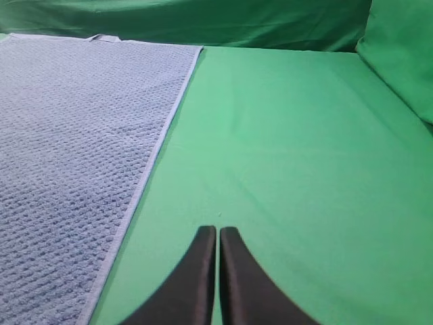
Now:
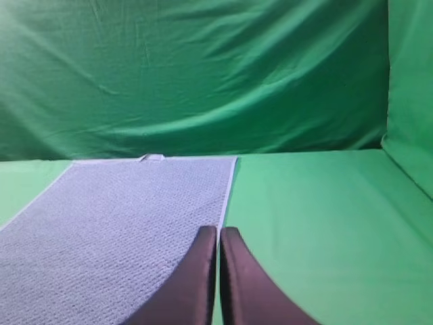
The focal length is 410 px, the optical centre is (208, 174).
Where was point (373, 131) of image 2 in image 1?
[350, 33]
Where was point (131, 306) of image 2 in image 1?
[64, 165]
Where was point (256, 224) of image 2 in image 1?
[216, 106]
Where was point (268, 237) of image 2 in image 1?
[229, 118]
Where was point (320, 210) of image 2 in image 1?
[288, 99]
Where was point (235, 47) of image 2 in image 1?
out of view
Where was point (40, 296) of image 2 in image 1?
out of view
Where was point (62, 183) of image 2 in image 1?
out of view
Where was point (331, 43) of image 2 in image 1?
out of view
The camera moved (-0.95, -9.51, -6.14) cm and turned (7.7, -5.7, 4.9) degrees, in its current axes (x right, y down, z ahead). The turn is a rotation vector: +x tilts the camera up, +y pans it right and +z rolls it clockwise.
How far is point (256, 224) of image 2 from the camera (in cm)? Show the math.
In image 1: (216, 106)
Lens distortion: small
Corrected for the turn = (216, 106) rotated by (-7.7, 5.7, -4.9) degrees = (253, 159)
Shift in y = 159 - 224 = -65 px
Pixels from centre = 159 - 174 = -15 px
Depth = (focal length * move down - pixels from centre * move ahead) / shift = (410 * (-9.51) - (-15) * (-6.14)) / (-65) = (-3899.1 - 92.1) / (-65) = -3991.2 / (-65) = 61.4 cm
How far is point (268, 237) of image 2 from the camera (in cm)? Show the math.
In image 1: (229, 118)
Lens distortion: small
Corrected for the turn = (229, 118) rotated by (-7.7, 5.7, -4.9) degrees = (267, 170)
Shift in y = 170 - 237 = -67 px
Pixels from centre = 170 - 174 = -4 px
Depth = (focal length * move down - pixels from centre * move ahead) / shift = (410 * (-9.51) - (-4) * (-6.14)) / (-67) = (-3899.1 - 24.56) / (-67) = -3923.66 / (-67) = 58.6 cm
